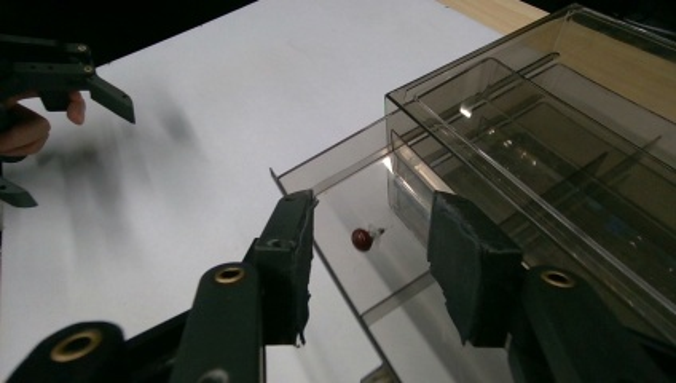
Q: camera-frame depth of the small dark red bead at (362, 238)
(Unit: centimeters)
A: Approx. 24.1 cm.
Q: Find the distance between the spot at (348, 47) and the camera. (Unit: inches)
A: Approx. 14.7 in.
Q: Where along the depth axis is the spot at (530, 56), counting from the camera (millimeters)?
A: Approx. 212 mm.
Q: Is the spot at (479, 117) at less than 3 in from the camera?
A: No.
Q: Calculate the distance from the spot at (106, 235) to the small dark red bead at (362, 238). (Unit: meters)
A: Approx. 0.213 m.
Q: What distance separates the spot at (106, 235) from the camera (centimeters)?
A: Approx. 28.4 cm.
